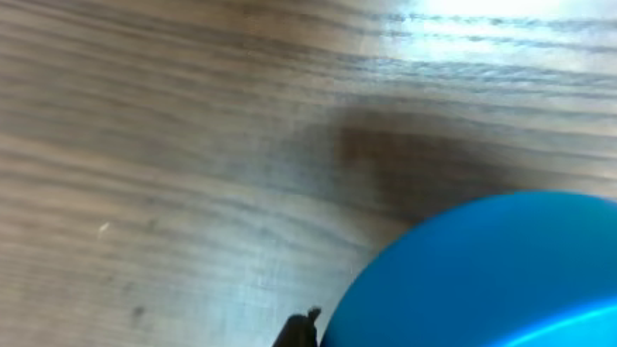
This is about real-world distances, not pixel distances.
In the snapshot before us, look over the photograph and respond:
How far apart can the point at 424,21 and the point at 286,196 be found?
0.060 m

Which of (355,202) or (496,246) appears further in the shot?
(355,202)

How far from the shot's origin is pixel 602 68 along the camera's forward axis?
11.3cm

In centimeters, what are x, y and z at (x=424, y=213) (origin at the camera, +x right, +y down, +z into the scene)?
(3.4, 1.2, 13.2)

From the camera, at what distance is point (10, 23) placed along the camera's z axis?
121mm

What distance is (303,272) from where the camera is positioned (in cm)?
14.3

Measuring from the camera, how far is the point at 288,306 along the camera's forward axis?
5.82 inches

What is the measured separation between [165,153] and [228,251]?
0.035 m

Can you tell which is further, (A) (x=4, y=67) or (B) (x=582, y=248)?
(A) (x=4, y=67)

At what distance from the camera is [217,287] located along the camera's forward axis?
0.147 metres

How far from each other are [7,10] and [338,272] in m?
0.114

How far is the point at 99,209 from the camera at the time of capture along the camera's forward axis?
0.458 feet

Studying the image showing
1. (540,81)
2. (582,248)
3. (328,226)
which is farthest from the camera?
(328,226)

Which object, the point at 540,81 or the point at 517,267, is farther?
the point at 540,81

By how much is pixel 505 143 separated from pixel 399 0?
4.7 centimetres

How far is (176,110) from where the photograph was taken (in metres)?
0.126

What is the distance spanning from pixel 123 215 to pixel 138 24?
0.056 m

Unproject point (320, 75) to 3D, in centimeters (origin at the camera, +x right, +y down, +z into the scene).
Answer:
(0.3, -2.5, 11.9)

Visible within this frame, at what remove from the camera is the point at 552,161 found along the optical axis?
0.123m

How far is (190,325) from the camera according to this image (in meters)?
0.154

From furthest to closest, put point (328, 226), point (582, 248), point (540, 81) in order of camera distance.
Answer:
point (328, 226)
point (540, 81)
point (582, 248)

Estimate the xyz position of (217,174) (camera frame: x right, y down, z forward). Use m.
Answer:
(-0.026, 0.000, 0.132)
